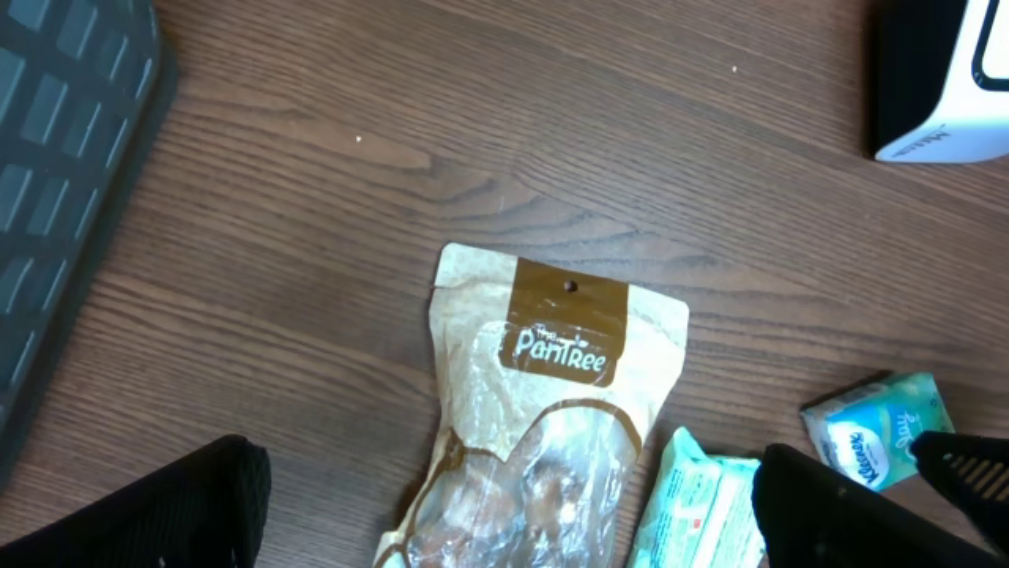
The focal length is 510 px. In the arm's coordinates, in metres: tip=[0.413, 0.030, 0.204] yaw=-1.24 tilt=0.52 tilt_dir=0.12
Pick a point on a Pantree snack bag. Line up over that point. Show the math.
Pantree snack bag: pixel (558, 340)
Going straight down, the gripper lands at: (464, 364)
Error right in the picture ≈ 0.052 m
Error up in the picture ≈ 0.013 m
Picture right, in the arm's axes = (cos(yaw), sin(yaw)) = (cos(-1.24), sin(-1.24)) = (0.325, -0.946)
Picture up, in the arm's axes = (-sin(yaw), cos(yaw)) = (0.946, 0.325)
Move = error right · picture right + error up · picture up = 0.052 · (0.325, -0.946) + 0.013 · (0.946, 0.325) = (0.029, -0.045) m
New position = tip + move = (0.413, 0.030) + (0.029, -0.045) = (0.442, -0.015) m
Length of the move = √(0.029² + (-0.045)²) = 0.054 m
Lined up already (within 0.02 m)? 0.054 ≥ 0.02, so no
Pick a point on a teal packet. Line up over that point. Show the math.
Teal packet: pixel (867, 425)
Going straight down, the gripper lands at: (464, 364)
Error right in the picture ≈ 0.237 m
Error up in the picture ≈ -0.037 m
Picture right, in the arm's axes = (cos(yaw), sin(yaw)) = (cos(-1.24), sin(-1.24)) = (0.325, -0.946)
Picture up, in the arm's axes = (-sin(yaw), cos(yaw)) = (0.946, 0.325)
Move = error right · picture right + error up · picture up = 0.237 · (0.325, -0.946) + (-0.037) · (0.946, 0.325) = (0.042, -0.236) m
New position = tip + move = (0.413, 0.030) + (0.042, -0.236) = (0.455, -0.206) m
Length of the move = √(0.042² + (-0.236)²) = 0.240 m
Lined up already (within 0.02 m)? 0.240 ≥ 0.02, so no
